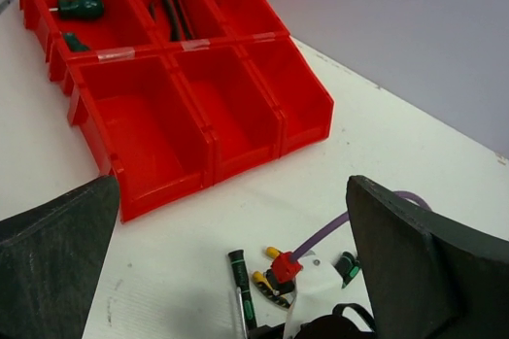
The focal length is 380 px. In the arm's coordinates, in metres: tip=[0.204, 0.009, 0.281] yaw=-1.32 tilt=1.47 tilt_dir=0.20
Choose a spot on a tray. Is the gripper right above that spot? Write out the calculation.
Tray: at (215, 155)
Spot straight below the gripper: (101, 304)
Gap right in the image ≈ 0.089 m
Gap up in the image ≈ 0.164 m
Image right, in the arm's axes = (cos(yaw), sin(yaw)) = (cos(-1.32), sin(-1.32)) = (0.248, -0.969)
Image up, in the arm's axes = (-sin(yaw), cos(yaw)) = (0.969, 0.248)
Move = gap right * image right + gap up * image up = 0.089 * (0.248, -0.969) + 0.164 * (0.969, 0.248) = (0.181, -0.046) m
Target = tip + move = (0.204, 0.009) + (0.181, -0.046) = (0.385, -0.037) m
Distance to move = sqrt(0.181^2 + (-0.046)^2) = 0.187 m
Lined up (within 0.02 m)? 0.187 >= 0.02, so no
